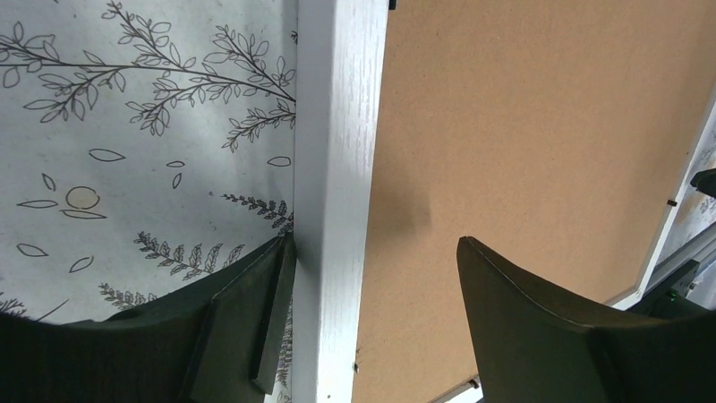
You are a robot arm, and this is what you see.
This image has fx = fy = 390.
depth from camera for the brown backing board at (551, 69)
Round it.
18 cm
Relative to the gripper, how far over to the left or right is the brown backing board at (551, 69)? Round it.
right 8 cm
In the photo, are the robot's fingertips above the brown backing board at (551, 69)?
no
